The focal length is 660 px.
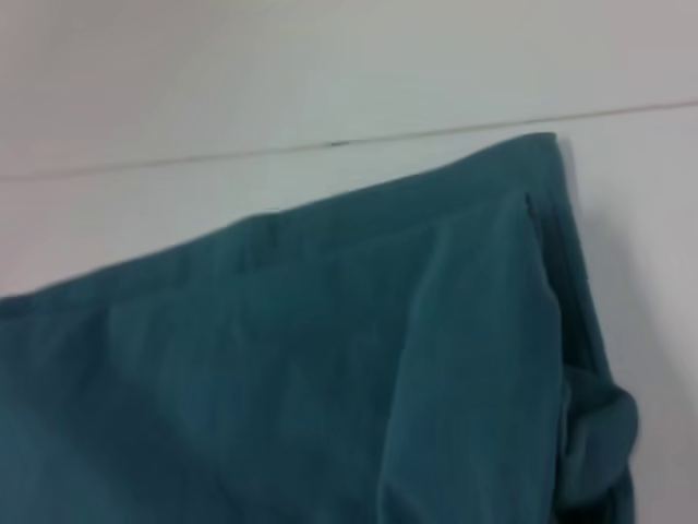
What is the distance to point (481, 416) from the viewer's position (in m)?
0.240

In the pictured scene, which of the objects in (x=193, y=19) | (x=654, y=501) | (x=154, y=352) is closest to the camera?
(x=654, y=501)

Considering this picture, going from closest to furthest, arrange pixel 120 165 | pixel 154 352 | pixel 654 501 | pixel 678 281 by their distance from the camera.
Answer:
pixel 654 501 < pixel 678 281 < pixel 154 352 < pixel 120 165

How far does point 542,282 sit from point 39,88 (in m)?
0.528

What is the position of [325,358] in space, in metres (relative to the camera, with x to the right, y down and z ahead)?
(-0.014, 0.045, 0.317)

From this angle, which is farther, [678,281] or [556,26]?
[556,26]

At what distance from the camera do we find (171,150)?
18.80 inches

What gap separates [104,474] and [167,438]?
36mm

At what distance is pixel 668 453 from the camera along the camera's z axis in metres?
0.247

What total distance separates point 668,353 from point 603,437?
0.045m

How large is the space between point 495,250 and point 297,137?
188 mm

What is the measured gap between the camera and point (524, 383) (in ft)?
0.816

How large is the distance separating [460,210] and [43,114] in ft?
1.393

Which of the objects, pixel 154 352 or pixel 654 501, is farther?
pixel 154 352

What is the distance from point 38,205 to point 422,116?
30.3 cm

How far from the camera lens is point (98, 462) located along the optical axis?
333 mm

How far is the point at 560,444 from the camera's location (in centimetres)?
24.2

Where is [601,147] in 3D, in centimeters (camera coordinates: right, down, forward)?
(12.3, -5.9, 33.3)

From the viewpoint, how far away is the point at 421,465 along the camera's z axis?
0.790ft

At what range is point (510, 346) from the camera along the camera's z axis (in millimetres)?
263

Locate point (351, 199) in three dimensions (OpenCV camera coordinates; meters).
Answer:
(-0.002, -0.037, 0.374)

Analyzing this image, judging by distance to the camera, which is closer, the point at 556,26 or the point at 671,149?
the point at 671,149

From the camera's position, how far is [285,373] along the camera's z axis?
1.051ft
